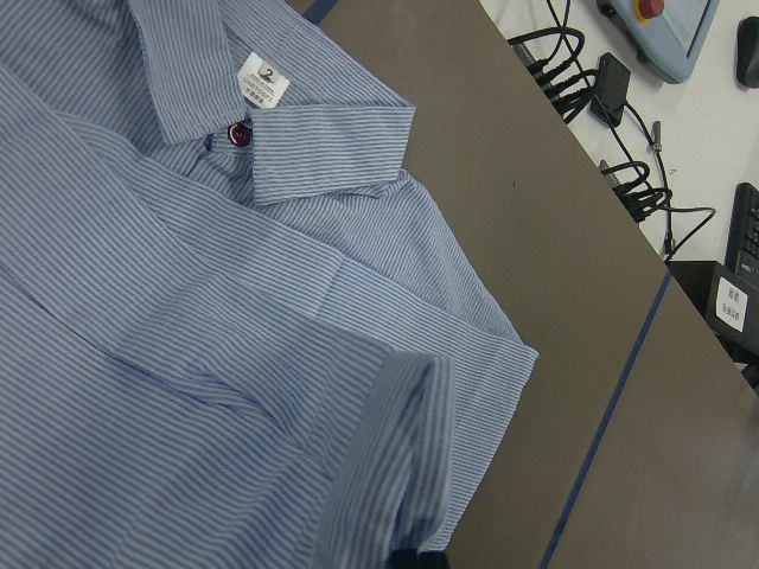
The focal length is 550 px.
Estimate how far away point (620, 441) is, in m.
0.502
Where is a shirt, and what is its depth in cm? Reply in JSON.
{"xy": [306, 222], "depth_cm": 31.4}
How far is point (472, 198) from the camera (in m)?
0.396
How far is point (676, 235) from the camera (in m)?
0.735
